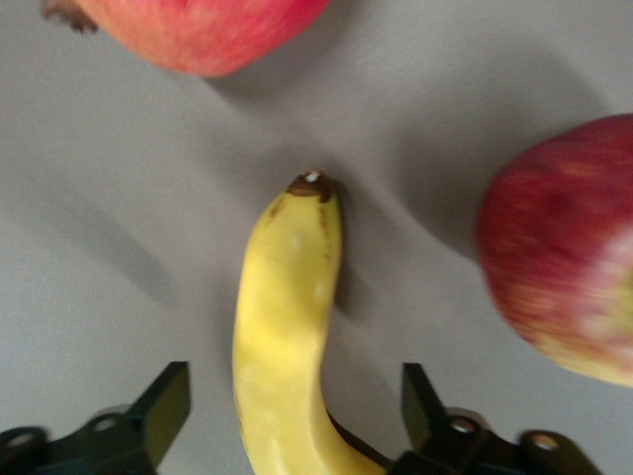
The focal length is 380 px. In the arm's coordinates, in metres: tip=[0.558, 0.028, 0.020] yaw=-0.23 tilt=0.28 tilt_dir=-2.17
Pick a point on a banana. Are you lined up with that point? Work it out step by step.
Banana: at (291, 437)
Going straight down, the gripper lands at: (295, 386)
Gap right in the image ≈ -0.002 m
Gap up in the image ≈ -0.020 m
Image right, in the arm's axes = (cos(yaw), sin(yaw)) = (cos(-0.23), sin(-0.23)) = (0.974, -0.228)
Image up, in the arm's axes = (-sin(yaw), cos(yaw)) = (0.228, 0.974)
Move = gap right · image right + gap up · image up = -0.002 · (0.974, -0.228) + (-0.020) · (0.228, 0.974) = (-0.007, -0.019) m
Target = tip + move = (0.558, 0.028) + (-0.007, -0.019) = (0.551, 0.009) m
Length of the move = √((-0.007)² + (-0.019)²) = 0.02025 m
Lined up (within 0.02 m)? 0.02025 ≥ 0.02, so no
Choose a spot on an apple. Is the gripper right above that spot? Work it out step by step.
Apple: at (555, 225)
Going straight down, the gripper lands at: (295, 386)
Gap right in the image ≈ 0.074 m
Gap up in the image ≈ 0.085 m
Image right, in the arm's axes = (cos(yaw), sin(yaw)) = (cos(-0.23), sin(-0.23)) = (0.974, -0.228)
Image up, in the arm's axes = (-sin(yaw), cos(yaw)) = (0.228, 0.974)
Move = gap right · image right + gap up · image up = 0.074 · (0.974, -0.228) + 0.085 · (0.228, 0.974) = (0.091, 0.066) m
Target = tip + move = (0.558, 0.028) + (0.091, 0.066) = (0.649, 0.094) m
Length of the move = √(0.091² + 0.066²) = 0.112 m
Lined up (within 0.02 m)? 0.112 ≥ 0.02, so no
